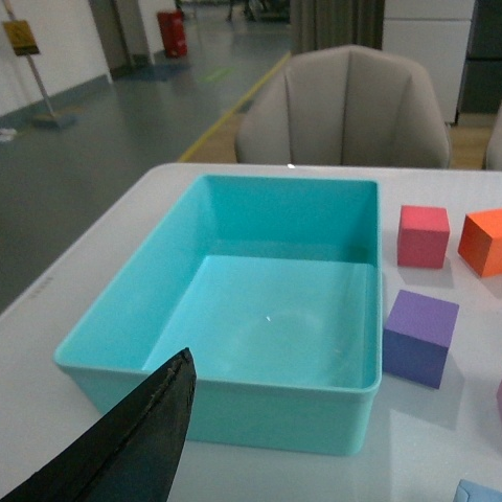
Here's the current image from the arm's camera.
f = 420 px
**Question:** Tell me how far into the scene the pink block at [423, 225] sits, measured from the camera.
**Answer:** about 51.4 centimetres

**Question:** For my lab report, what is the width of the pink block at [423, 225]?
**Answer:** about 5.9 centimetres

